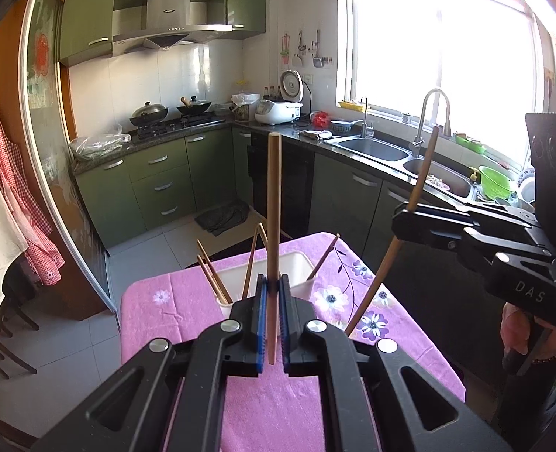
Less than 0.4 m between the lens and the point at [344, 282]? Answer yes or no. No.
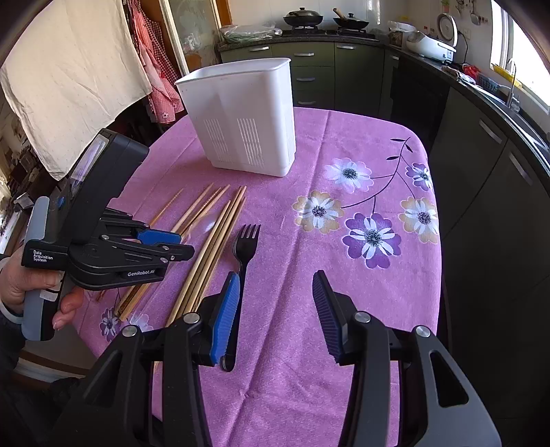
Less than 0.7 m between the lens and the point at [400, 150]? Answer yes or no. Yes.
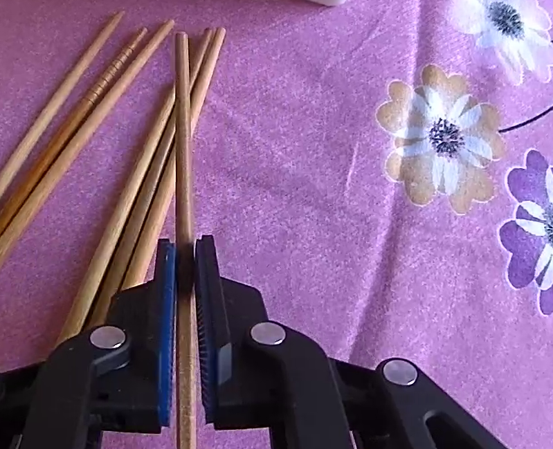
Less than 0.087 m between the lens and the point at [11, 290]? Answer yes or no. No.
